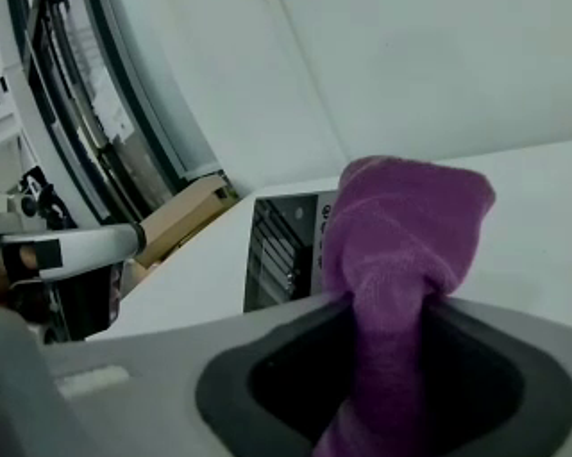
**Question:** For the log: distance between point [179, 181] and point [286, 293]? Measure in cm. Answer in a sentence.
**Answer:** A straight line from point [179, 181] to point [286, 293] would be 159.7 cm long.

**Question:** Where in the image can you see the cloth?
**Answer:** [395, 247]

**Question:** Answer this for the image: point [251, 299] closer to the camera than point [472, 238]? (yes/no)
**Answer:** No.

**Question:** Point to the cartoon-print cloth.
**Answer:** I'd need a view that shows the cartoon-print cloth, and this one doesn't.

